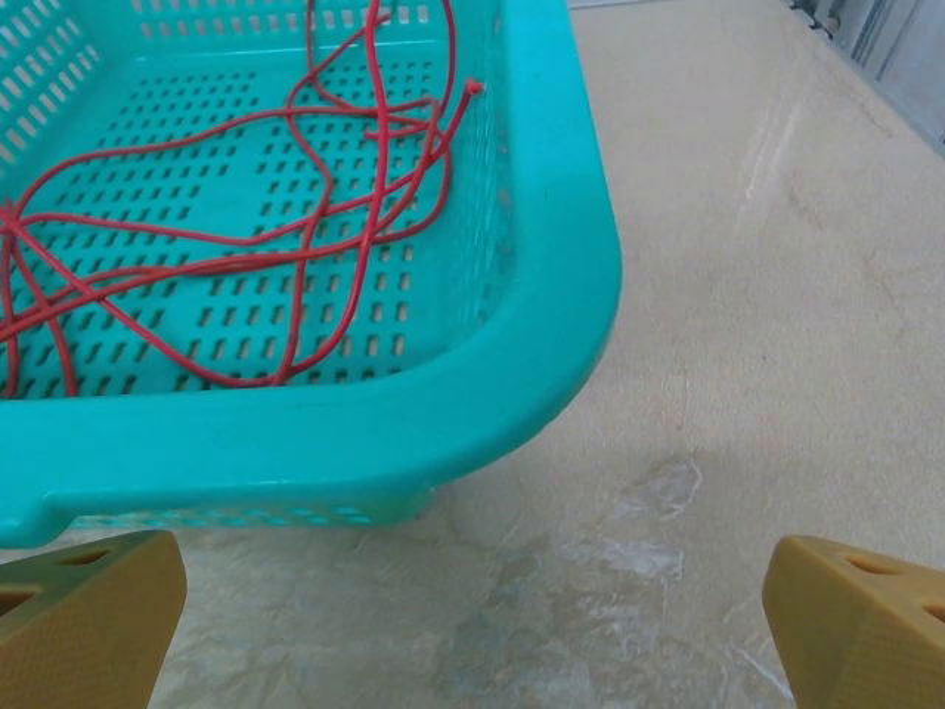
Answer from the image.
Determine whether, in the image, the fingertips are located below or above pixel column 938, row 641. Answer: above
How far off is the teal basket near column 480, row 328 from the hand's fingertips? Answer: 4.5 cm
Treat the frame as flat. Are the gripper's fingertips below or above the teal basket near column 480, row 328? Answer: below
